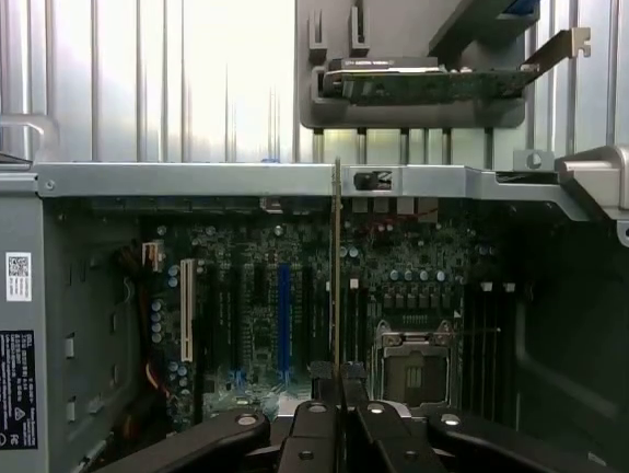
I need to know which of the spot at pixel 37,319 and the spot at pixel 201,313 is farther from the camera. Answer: The spot at pixel 201,313.
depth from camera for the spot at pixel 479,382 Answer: Approx. 385 millimetres.
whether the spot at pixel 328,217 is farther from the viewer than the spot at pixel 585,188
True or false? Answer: True.
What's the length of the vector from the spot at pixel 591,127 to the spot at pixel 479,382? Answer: Approx. 262 millimetres.
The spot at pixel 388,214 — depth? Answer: Approx. 379 millimetres.
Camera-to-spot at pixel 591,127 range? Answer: Approx. 407 millimetres.
